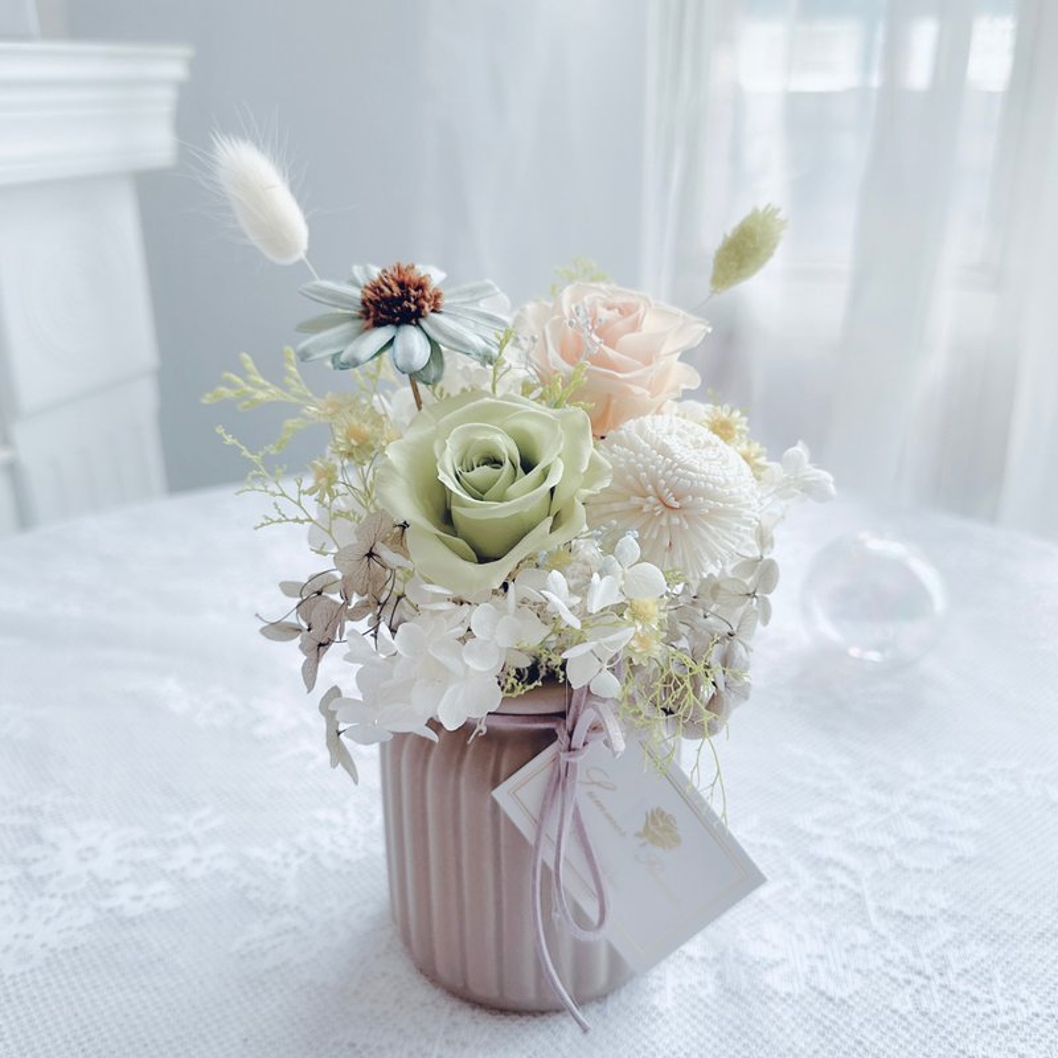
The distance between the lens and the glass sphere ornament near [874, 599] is 0.576 metres.
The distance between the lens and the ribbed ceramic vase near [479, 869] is 0.407 metres.
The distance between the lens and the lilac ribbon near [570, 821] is 0.396 metres.
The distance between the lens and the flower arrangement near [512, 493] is 0.356 metres.
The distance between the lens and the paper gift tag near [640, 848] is 0.412 metres.
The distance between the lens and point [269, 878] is 0.473 metres.
